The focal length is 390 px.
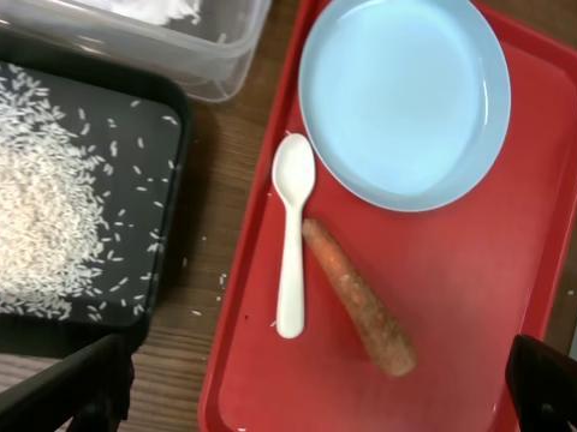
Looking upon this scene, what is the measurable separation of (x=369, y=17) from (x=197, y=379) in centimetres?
31.8

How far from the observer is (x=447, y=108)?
1.071 feet

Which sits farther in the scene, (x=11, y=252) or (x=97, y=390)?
(x=11, y=252)

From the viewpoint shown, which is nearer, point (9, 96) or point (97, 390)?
point (97, 390)

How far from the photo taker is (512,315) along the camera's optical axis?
1.174ft

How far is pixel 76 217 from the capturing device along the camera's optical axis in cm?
28.3

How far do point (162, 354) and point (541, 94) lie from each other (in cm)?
40.2

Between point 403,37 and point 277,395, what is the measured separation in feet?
1.026

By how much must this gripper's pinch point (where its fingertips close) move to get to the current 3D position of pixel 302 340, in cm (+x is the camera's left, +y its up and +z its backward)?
(-0.4, -6.8, -22.5)

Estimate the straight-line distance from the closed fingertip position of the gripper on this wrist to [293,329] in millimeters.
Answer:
221

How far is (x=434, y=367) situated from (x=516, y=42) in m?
0.306

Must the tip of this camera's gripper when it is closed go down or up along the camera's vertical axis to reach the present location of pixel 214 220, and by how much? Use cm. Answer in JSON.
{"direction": "up", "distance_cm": 3.1}

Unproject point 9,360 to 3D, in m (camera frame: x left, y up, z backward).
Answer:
(0.193, -0.101, -0.285)

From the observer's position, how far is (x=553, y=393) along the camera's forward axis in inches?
2.86

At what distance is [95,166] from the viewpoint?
0.929ft

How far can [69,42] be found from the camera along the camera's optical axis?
23.9 cm

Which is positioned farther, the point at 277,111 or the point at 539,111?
the point at 539,111

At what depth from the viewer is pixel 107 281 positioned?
0.290 meters

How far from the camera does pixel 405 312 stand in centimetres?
33.6

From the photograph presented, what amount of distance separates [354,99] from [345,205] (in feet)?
0.284

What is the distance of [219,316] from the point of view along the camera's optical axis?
12.18 inches

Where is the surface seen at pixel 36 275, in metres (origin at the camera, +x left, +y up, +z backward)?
(0.171, -0.041, -0.280)

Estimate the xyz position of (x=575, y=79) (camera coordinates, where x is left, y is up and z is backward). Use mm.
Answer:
(-275, 131, -348)

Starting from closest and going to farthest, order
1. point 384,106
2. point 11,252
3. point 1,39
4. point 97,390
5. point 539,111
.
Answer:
1. point 97,390
2. point 1,39
3. point 11,252
4. point 384,106
5. point 539,111

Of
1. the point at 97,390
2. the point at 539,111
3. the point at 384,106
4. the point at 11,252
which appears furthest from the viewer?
the point at 539,111

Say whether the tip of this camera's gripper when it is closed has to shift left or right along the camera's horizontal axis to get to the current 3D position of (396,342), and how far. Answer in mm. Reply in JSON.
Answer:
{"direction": "right", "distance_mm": 77}

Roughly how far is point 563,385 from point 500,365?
1.137 feet
